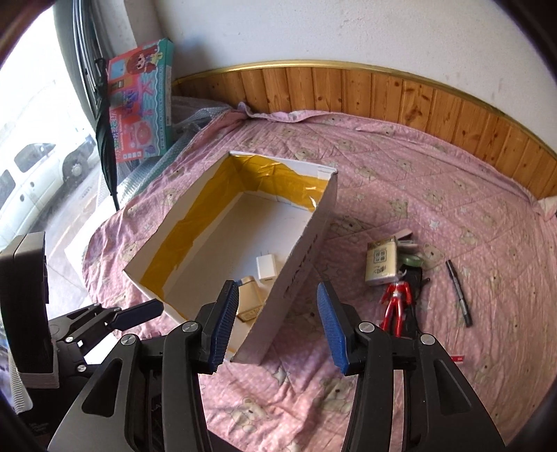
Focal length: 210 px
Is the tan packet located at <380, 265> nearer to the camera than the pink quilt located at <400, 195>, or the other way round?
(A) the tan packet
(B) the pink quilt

A

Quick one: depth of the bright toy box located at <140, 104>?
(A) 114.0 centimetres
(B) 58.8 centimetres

B

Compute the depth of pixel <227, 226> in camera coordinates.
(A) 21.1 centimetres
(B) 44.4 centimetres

B

